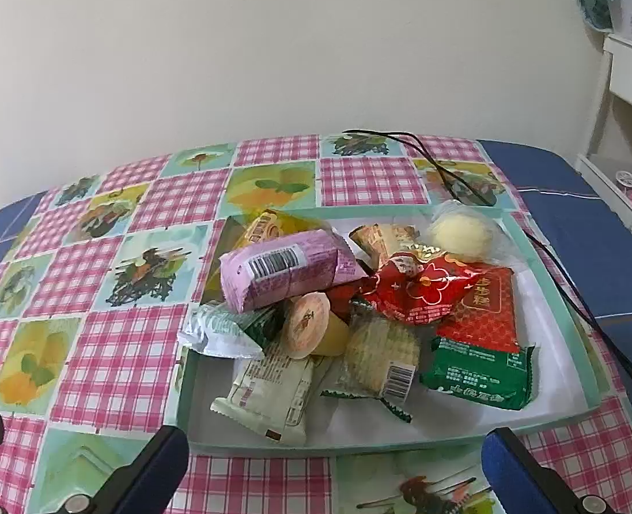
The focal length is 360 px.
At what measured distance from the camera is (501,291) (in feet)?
0.867

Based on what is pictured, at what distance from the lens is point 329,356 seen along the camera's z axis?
0.240 m

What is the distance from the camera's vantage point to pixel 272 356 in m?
0.239

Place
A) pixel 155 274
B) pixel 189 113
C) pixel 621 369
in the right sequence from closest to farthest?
pixel 621 369 < pixel 155 274 < pixel 189 113

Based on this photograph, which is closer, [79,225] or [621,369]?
[621,369]

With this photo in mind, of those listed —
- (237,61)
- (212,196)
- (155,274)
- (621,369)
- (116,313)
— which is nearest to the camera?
(621,369)

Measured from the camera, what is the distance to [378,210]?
35.5cm

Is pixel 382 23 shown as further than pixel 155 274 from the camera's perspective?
Yes

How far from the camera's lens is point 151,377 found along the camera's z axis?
25.4 centimetres

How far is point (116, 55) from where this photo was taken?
46.5 cm

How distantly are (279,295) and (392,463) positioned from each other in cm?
13.6

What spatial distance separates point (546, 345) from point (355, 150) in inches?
14.50

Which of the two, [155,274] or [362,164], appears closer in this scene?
[155,274]

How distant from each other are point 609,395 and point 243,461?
0.295 m

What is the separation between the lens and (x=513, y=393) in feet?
0.639

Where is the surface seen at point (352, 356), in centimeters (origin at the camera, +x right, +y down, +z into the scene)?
(2.4, 6.5, 22.6)

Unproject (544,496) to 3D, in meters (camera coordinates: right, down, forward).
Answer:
(0.055, 0.054, 0.056)

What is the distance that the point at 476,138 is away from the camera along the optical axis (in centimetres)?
55.8

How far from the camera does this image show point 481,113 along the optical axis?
53.2cm

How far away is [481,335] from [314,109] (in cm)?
44.6

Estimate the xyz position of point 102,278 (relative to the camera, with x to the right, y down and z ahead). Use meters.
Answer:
(-0.242, 0.014, 0.352)

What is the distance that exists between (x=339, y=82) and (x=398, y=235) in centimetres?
34.5

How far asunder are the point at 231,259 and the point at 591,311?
0.333 m
